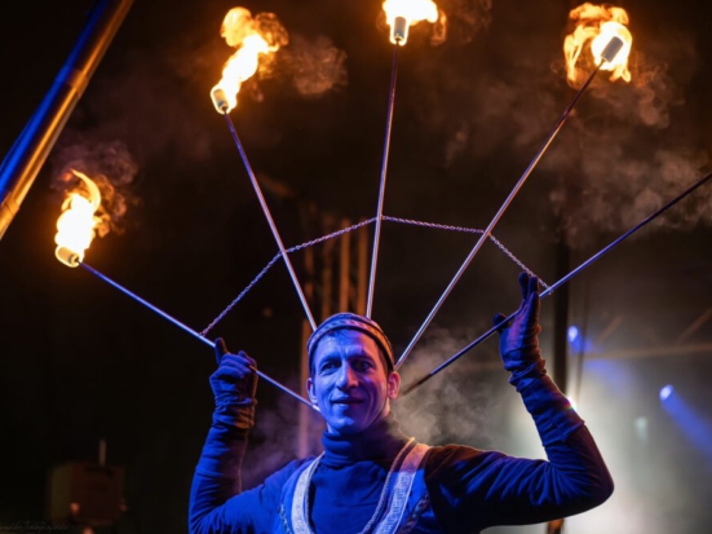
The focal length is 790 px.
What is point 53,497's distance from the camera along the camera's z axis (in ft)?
9.00

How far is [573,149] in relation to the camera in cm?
690

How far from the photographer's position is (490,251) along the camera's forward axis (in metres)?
7.72

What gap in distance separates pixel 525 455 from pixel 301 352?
8.80 ft

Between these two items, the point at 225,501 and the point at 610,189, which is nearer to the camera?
the point at 225,501

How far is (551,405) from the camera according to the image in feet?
8.02

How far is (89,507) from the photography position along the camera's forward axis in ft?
8.87

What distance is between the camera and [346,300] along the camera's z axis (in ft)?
21.9

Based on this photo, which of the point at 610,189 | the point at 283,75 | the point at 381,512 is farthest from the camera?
the point at 610,189

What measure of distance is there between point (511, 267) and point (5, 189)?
4.81m

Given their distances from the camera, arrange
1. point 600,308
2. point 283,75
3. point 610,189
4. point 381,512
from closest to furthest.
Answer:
point 381,512
point 283,75
point 610,189
point 600,308

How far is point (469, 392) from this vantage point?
766 centimetres

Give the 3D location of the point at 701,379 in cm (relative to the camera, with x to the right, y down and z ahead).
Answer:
(356, 116, 817)

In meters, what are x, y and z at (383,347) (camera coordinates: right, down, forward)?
(0.11, 0.32, 3.13)

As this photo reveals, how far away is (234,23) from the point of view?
513 cm

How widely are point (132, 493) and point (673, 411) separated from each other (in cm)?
564

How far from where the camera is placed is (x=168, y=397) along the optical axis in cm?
801

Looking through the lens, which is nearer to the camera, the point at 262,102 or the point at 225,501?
the point at 225,501

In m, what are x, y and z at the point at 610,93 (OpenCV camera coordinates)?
(2.07, -1.41, 6.43)

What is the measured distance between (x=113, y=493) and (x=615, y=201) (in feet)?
17.6

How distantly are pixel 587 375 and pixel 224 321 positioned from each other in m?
3.82

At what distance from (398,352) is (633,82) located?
10.3 feet

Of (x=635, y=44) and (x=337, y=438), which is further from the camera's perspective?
(x=635, y=44)
